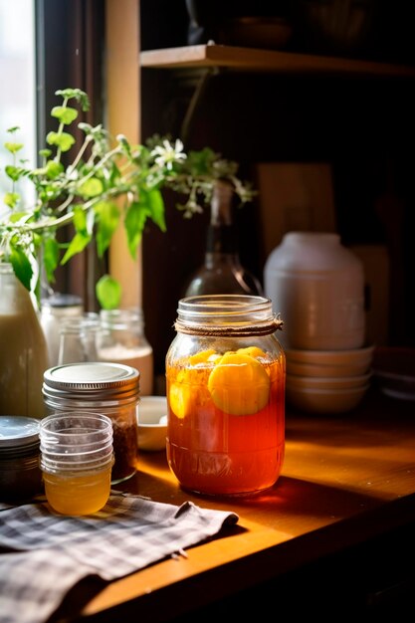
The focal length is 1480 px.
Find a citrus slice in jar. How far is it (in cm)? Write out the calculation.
Pixel: (239, 384)
Edge pixels: (218, 361), (260, 410)
Size in pixels = √((260 - 218)² + (410 - 361)²) = 65 px
Real size ≈ 5.5 cm
Depth = focal length × real size / size in pixels = 1480 × 5.5 / 65 = 125.2 cm
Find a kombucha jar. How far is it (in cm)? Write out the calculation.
Pixel: (226, 394)
Edge pixels: (226, 295), (226, 494)
Size in pixels = 494 - 295 = 199 px
Real size ≈ 17.2 cm
Depth = focal length × real size / size in pixels = 1480 × 17.2 / 199 = 127.9 cm
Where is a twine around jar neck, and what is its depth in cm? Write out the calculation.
Pixel: (230, 329)
Edge pixels: (175, 329), (282, 327)
Size in pixels = √((282 - 175)² + (329 - 327)²) = 107 px
Real size ≈ 9.2 cm
Depth = focal length × real size / size in pixels = 1480 × 9.2 / 107 = 127.3 cm
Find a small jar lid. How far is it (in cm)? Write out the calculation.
Pixel: (92, 379)
Edge pixels: (44, 380), (138, 379)
Size in pixels = √((138 - 44)² + (380 - 379)²) = 94 px
Real size ≈ 8.3 cm
Depth = focal length × real size / size in pixels = 1480 × 8.3 / 94 = 130.7 cm
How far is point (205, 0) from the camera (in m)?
1.545
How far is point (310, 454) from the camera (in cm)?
141.1
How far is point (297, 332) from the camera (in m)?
1.563
